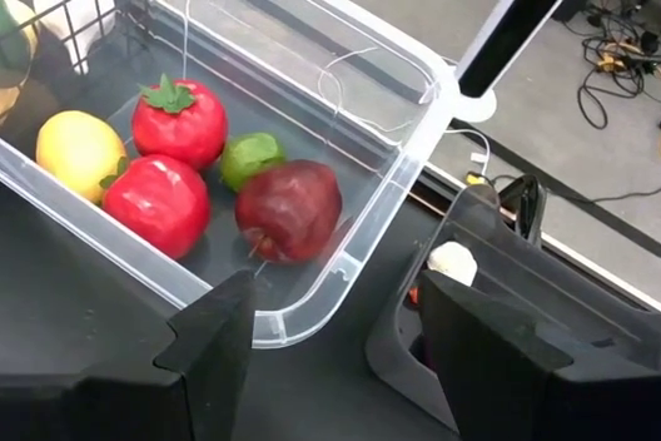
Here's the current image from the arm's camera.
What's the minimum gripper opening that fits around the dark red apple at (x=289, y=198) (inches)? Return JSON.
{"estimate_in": 2.9}
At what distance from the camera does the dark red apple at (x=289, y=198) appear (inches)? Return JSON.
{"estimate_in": 10.5}
